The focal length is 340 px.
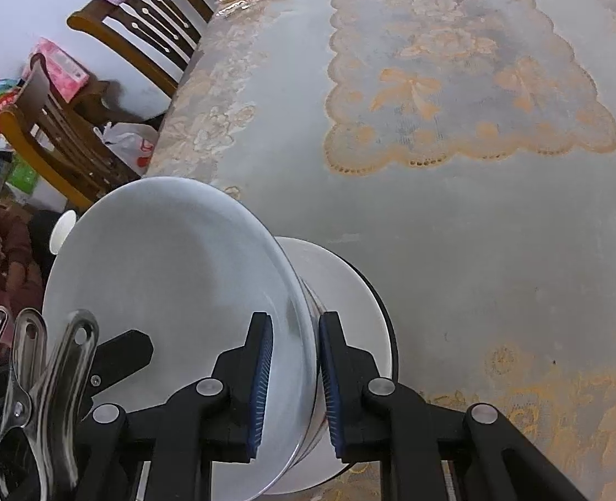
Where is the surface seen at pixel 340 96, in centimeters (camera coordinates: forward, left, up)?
(33.2, -3.5, 16.2)

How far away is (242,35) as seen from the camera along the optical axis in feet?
1.530

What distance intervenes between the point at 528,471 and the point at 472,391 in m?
0.165

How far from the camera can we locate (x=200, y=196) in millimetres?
120

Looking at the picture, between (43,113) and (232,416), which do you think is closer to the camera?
(232,416)

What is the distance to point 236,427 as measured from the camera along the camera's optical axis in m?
0.069

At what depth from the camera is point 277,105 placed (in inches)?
14.20

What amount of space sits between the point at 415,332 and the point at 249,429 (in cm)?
17.8

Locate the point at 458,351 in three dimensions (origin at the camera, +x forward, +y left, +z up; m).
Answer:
(0.207, -0.102, -0.069)

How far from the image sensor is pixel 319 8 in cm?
42.3

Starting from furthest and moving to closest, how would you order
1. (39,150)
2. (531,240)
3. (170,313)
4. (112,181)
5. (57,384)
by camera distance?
(112,181) > (39,150) > (531,240) > (170,313) > (57,384)

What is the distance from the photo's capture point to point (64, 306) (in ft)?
0.428

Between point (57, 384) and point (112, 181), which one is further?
point (112, 181)

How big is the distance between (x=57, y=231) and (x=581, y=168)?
1.269m

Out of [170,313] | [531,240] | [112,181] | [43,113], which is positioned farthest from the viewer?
[112,181]

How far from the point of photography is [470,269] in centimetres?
22.4

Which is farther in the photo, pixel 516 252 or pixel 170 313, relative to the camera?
pixel 516 252

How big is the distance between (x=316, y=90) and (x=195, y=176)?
0.169 m

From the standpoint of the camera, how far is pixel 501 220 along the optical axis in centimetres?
22.6

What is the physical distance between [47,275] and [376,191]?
1.134 metres

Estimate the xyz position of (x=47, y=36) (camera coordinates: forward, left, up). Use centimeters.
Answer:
(101.3, 125.0, 101.5)

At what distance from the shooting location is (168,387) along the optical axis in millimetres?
153

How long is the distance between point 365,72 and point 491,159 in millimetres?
174
